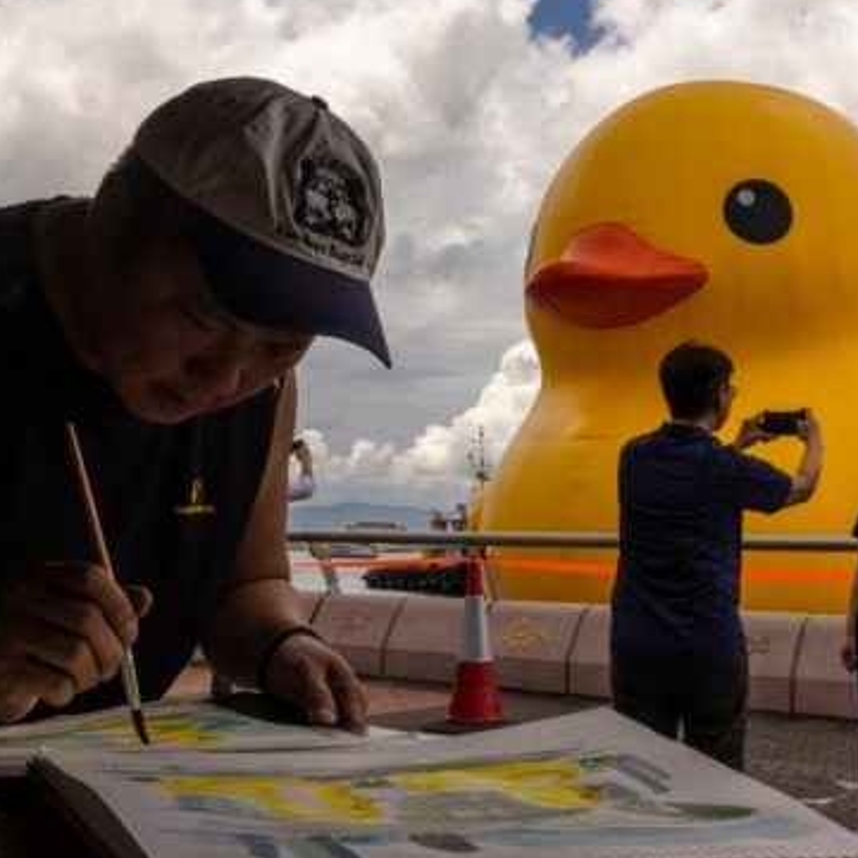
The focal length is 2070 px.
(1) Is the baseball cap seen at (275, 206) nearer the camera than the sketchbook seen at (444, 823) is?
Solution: no
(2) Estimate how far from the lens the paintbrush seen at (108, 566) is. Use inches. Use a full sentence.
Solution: The range from the camera to the paintbrush seen at (108, 566) is 50.0 inches.
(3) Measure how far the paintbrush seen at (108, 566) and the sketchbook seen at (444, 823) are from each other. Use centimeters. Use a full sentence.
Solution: The direct distance between the paintbrush seen at (108, 566) and the sketchbook seen at (444, 823) works out to 28.5 centimeters.
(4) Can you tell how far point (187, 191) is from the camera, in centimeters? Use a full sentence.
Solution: Seen from the camera, point (187, 191) lies at a depth of 130.7 centimeters.
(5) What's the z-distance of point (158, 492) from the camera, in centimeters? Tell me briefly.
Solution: The z-distance from the camera to point (158, 492) is 145.7 centimeters.
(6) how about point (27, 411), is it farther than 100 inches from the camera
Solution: no
